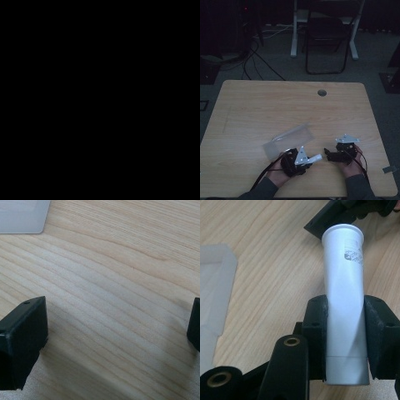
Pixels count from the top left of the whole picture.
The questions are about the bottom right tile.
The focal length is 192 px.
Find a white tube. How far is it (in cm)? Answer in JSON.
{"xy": [343, 306], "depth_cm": 9.1}
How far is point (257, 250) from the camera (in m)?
0.18
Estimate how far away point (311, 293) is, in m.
0.15
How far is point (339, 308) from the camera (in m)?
0.09
